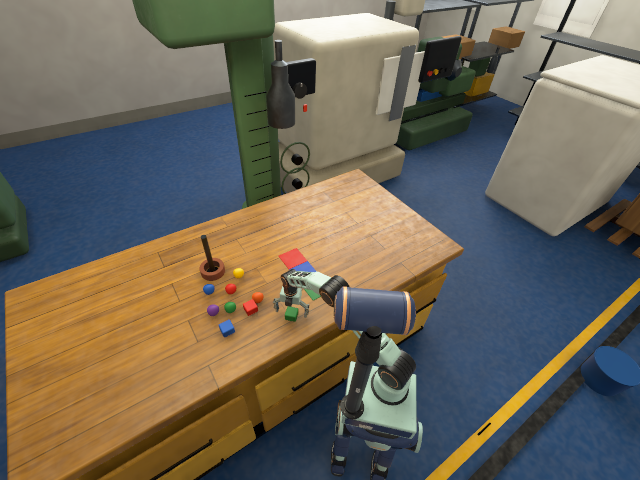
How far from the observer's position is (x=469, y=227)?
3636 millimetres

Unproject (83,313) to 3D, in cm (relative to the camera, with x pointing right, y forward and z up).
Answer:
(-119.9, 171.8, -37.3)

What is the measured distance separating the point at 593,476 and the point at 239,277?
7.929 feet

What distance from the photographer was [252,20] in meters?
1.754

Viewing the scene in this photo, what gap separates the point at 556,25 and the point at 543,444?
598.3cm

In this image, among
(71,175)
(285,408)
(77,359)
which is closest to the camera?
(77,359)

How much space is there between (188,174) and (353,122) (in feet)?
6.898

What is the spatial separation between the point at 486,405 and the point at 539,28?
601.2 cm

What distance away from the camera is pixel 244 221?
2.271 metres

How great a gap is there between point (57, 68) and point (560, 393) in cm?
620.2

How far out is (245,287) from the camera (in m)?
1.875

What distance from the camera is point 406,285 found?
1.974m

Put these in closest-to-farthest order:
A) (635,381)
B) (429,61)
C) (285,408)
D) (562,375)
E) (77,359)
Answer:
1. (77,359)
2. (285,408)
3. (635,381)
4. (562,375)
5. (429,61)

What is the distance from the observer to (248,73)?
2118 mm

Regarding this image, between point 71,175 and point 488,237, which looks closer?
point 488,237

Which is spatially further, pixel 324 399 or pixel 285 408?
pixel 324 399

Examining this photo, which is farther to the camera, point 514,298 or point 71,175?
point 71,175

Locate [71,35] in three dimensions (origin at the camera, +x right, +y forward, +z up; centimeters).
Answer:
(-302.7, 412.9, 249.1)

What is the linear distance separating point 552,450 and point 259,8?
3.090 metres

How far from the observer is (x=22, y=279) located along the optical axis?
291.7 centimetres

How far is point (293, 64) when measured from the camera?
2.162 meters

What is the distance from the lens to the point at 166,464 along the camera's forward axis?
155.4 cm

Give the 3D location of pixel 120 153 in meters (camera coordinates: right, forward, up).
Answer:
(-2.612, 4.439, 1.133)
